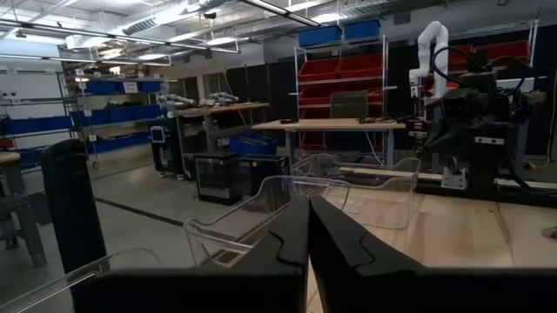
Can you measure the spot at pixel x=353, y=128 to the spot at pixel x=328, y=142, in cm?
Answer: 87.7cm
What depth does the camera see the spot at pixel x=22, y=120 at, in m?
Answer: 4.357m
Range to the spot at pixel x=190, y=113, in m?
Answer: 3.744m
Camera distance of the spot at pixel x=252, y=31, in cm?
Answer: 490.8cm
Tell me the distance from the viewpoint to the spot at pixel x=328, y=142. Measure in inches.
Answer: 142.7in
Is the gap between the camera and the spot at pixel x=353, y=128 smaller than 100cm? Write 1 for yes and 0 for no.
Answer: 0
